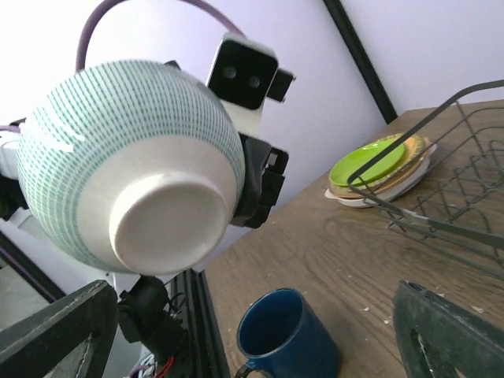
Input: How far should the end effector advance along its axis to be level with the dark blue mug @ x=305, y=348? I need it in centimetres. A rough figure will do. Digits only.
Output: 14
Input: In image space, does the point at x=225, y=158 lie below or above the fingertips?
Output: above
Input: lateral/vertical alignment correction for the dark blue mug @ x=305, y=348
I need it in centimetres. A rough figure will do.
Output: 5 to the right and 20 down
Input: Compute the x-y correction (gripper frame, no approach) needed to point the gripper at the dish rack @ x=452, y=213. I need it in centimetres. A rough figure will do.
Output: 28 to the right and 14 down
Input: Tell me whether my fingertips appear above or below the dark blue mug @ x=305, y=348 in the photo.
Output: above
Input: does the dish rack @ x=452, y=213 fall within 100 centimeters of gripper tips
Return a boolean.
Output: true
